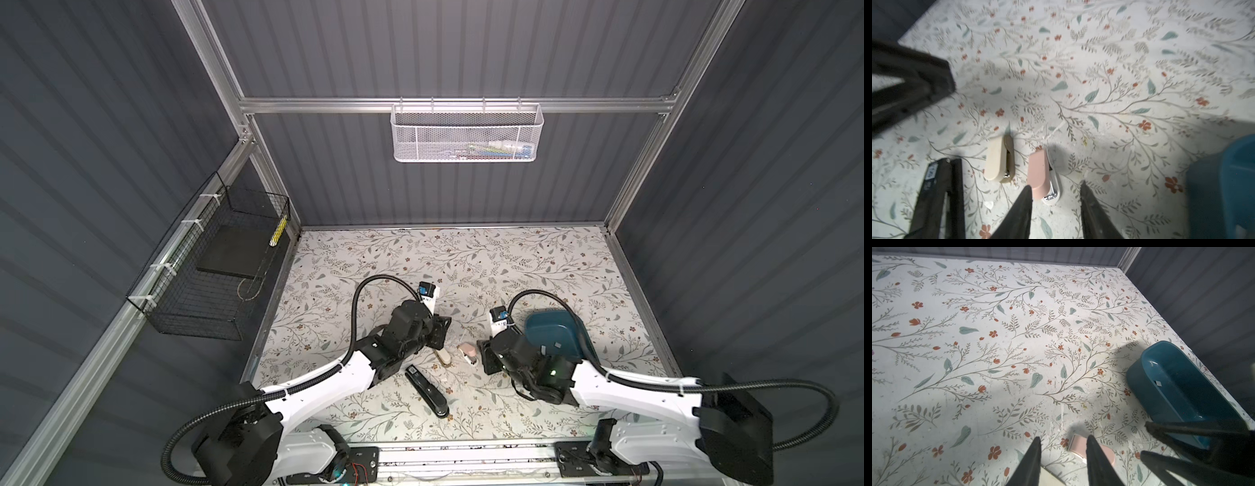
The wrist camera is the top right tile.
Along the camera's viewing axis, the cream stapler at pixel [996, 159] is 181 mm out.
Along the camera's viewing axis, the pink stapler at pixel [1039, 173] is 148 mm out.
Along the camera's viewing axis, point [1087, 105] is 228 mm out.
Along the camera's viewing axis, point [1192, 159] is 173 mm out.
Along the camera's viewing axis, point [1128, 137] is 197 mm out.
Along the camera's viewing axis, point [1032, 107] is 245 mm out.
